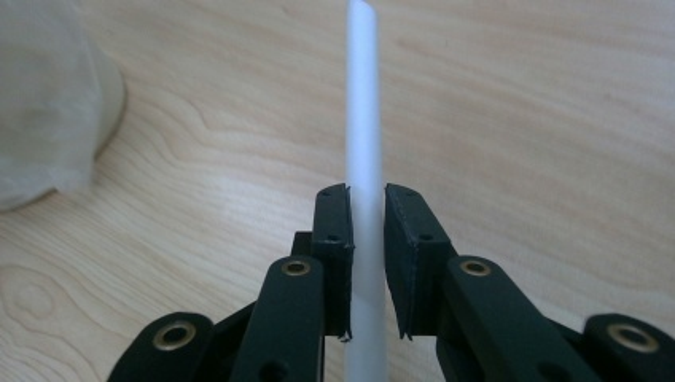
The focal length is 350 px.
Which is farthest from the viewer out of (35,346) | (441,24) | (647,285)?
(441,24)

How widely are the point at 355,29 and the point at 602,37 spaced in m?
0.17

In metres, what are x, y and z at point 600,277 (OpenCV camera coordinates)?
(0.105, 0.035, 0.136)

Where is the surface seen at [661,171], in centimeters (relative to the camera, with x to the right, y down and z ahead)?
(14.5, -0.9, 15.3)

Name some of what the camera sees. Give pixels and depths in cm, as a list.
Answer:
- white tube (365,120): 9.5 cm

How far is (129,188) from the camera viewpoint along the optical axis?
0.623 feet

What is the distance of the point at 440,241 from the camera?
0.235 ft

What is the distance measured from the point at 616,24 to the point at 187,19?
0.28 meters

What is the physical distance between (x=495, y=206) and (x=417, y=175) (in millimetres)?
38

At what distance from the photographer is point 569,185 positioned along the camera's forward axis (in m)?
0.16

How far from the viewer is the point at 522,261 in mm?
143

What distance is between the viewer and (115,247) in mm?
174

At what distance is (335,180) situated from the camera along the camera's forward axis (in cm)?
17.4

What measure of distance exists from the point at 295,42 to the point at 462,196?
14.9 centimetres

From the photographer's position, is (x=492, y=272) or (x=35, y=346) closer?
(x=492, y=272)

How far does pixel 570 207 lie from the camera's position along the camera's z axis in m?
0.15

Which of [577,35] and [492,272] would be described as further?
[577,35]

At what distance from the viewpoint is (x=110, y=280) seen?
0.543 ft
